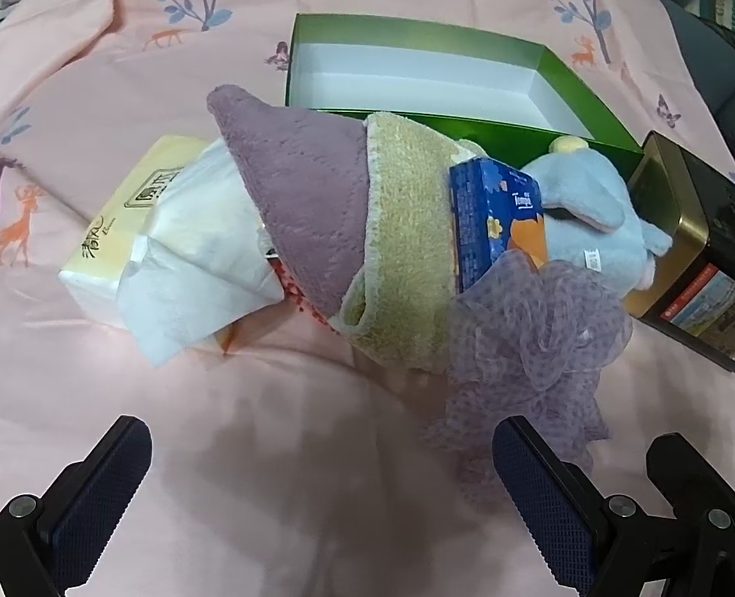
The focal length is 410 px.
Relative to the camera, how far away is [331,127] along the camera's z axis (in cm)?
18.4

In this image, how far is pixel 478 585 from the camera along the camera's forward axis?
148 millimetres

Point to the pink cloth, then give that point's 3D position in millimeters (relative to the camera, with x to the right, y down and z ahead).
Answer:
(261, 477), at (-46, 81, 167)

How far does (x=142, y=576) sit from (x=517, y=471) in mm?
162

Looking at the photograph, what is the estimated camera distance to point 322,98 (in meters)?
0.35

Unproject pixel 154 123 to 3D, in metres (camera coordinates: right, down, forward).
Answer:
(-0.187, -0.159, 0.305)

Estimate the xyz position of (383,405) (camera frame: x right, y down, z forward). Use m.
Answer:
(0.008, 0.052, 0.193)

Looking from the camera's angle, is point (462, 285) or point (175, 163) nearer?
point (462, 285)

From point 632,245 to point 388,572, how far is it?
201 mm

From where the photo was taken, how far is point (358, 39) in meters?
0.34

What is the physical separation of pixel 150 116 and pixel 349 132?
24.4 cm

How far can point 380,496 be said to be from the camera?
6.65 inches

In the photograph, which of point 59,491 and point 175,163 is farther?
point 175,163

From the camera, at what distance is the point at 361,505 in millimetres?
165

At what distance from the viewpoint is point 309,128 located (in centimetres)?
17.7

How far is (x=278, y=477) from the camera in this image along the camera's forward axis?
16.8cm

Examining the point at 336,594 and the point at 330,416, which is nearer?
the point at 336,594

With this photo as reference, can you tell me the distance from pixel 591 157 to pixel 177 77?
1.282 ft
